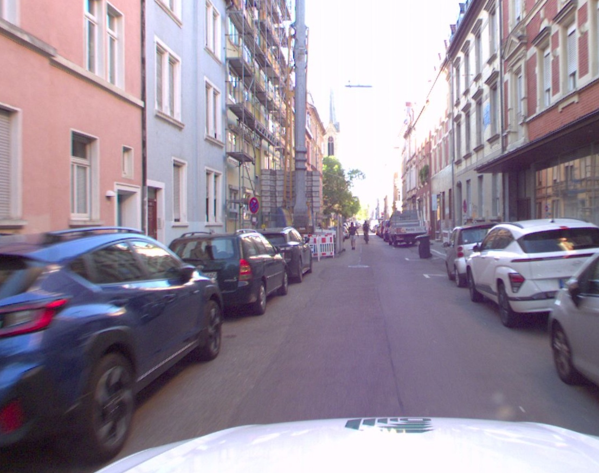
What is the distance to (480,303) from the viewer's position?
9.89 m

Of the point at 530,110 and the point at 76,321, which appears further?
the point at 530,110

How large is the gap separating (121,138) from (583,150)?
12.2 metres

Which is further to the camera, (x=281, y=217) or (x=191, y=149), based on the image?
(x=281, y=217)

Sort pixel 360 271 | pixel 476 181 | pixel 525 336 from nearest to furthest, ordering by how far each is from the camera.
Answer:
pixel 525 336
pixel 360 271
pixel 476 181

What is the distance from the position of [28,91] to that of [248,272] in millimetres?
5253

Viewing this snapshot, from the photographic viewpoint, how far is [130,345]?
4.23m

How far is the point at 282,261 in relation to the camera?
11.6 meters

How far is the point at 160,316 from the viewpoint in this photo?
478 cm

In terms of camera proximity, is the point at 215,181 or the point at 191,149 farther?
the point at 215,181

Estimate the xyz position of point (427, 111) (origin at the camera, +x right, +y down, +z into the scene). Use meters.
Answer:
(11.96, -11.29, 46.56)

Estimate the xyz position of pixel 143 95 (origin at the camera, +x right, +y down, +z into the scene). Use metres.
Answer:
(-4.16, -3.88, 15.35)

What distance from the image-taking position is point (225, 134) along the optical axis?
23.3m

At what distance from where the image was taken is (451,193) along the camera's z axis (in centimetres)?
3450

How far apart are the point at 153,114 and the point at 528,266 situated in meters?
12.4

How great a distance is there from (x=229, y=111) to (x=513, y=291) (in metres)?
19.4

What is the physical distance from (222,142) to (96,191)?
999 centimetres

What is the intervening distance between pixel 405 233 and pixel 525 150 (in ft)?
64.4

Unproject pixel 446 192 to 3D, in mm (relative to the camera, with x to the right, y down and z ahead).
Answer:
(10540, -3088, 35649)

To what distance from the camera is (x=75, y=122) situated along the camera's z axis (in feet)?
39.6

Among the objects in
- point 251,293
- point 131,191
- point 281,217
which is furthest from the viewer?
point 281,217

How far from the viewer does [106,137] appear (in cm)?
1344

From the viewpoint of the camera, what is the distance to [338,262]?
817 inches
